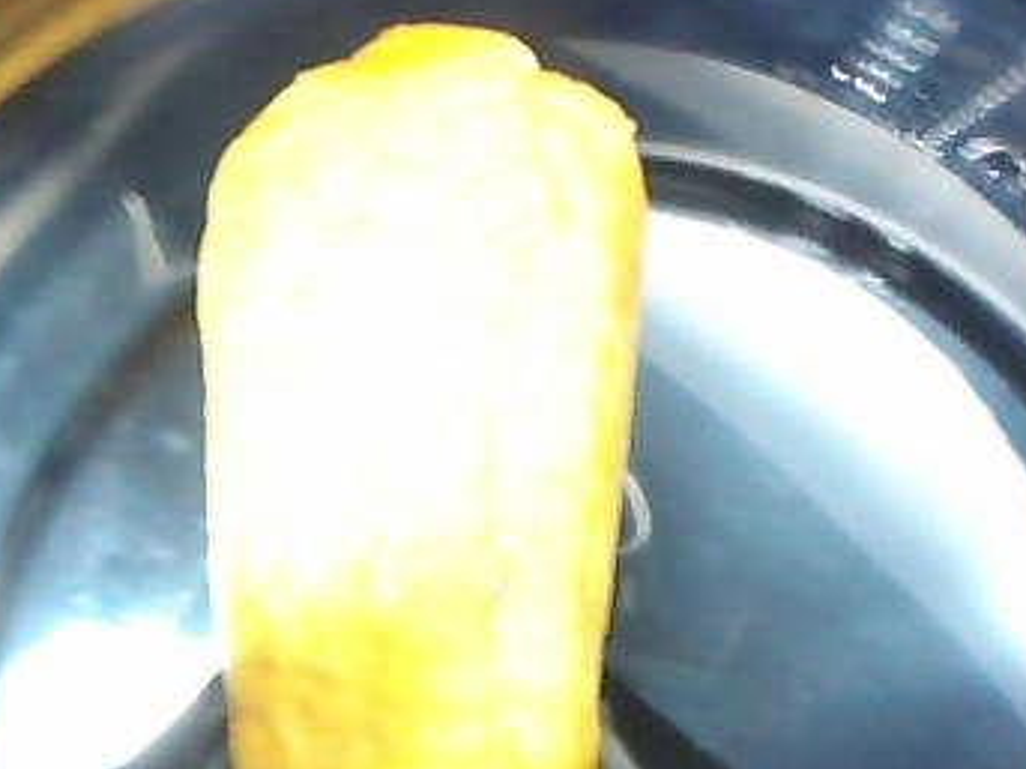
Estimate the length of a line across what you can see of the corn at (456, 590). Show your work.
Real size ≈ 3.2 cm
Edges: (213, 590), (611, 590)
Size in the image = 611 − 213 = 398 px
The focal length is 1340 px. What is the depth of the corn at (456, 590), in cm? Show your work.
Distance from the camera = focal length × real size / size in the image = 1340 × 3.2 / 398 = 10.8 cm
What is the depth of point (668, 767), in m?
0.109
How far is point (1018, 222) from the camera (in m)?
0.160
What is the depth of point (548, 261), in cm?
10.8
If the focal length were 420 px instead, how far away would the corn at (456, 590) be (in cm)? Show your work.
Distance from the camera = focal length × real size / size in the image = 420 × 3.2 / 398 = 3.4 cm
